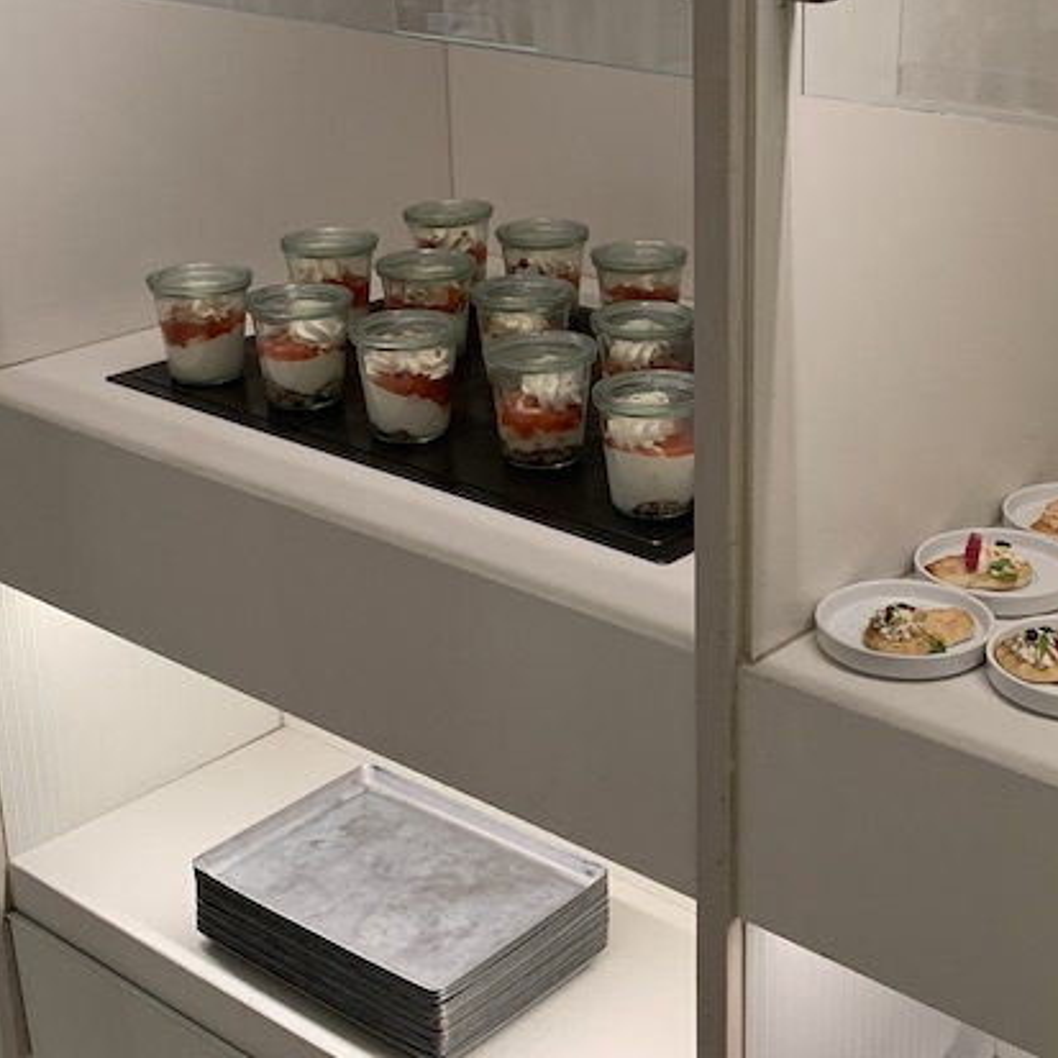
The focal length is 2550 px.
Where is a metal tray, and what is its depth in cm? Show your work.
Location: (406, 877)
Endpoints: (206, 851), (605, 892)
Size in pixels = √((605 − 206)² + (892 − 851)²) = 401 px
Actual size ≈ 29.7 cm
Distance = focal length × actual size / size in pixels = 2550 × 29.7 / 401 = 188.9 cm
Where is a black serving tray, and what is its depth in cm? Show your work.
Location: (436, 457)
Endpoints: (106, 380), (695, 531)
Size in pixels = √((695 − 106)² + (531 − 380)²) = 608 px
Actual size ≈ 41.4 cm
Distance = focal length × actual size / size in pixels = 2550 × 41.4 / 608 = 173.6 cm
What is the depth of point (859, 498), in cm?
153.3
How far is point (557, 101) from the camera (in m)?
2.106
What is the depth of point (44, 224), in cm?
194.5
